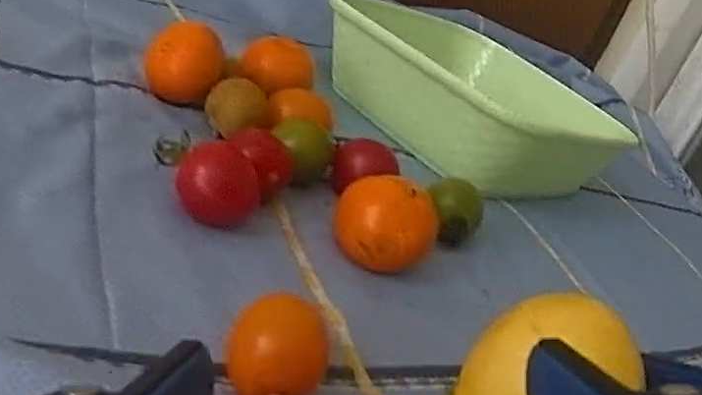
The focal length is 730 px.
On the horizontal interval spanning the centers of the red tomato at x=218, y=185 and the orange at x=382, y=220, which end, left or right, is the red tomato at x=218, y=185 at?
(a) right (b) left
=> b
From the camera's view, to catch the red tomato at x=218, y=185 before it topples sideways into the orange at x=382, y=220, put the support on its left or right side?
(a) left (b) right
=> b
